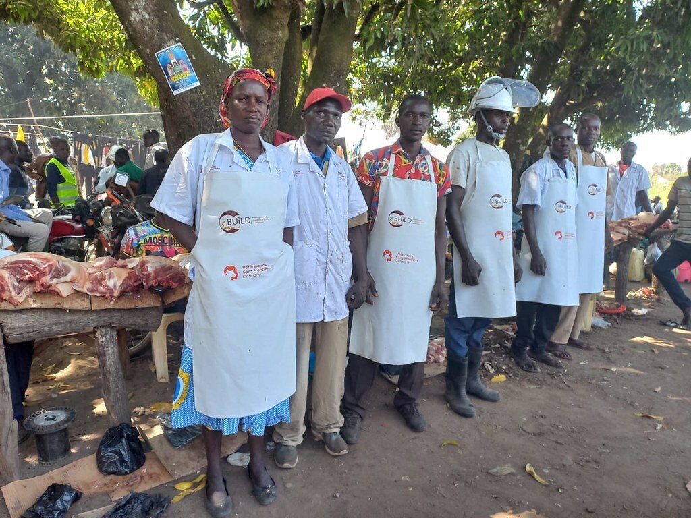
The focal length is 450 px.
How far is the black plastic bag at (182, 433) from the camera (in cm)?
294.1
